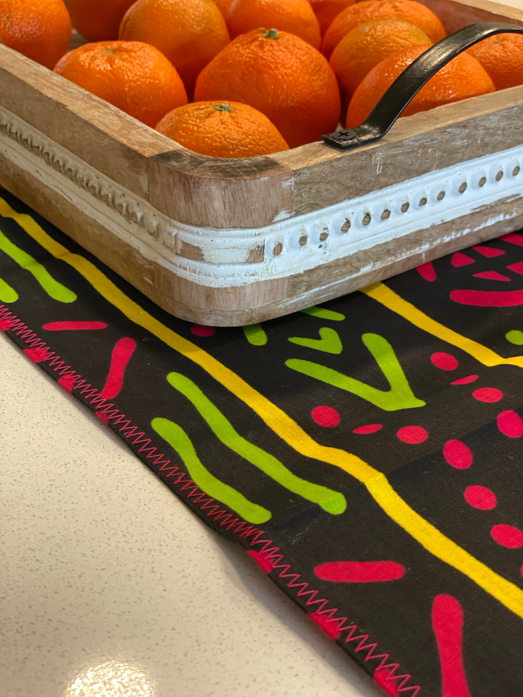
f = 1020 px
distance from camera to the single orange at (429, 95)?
18.9 inches

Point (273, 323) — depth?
18.2 inches

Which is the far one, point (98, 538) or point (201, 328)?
point (201, 328)

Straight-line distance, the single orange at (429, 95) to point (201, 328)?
6.1 inches

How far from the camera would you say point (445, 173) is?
18.5 inches

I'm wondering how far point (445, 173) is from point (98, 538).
9.1 inches

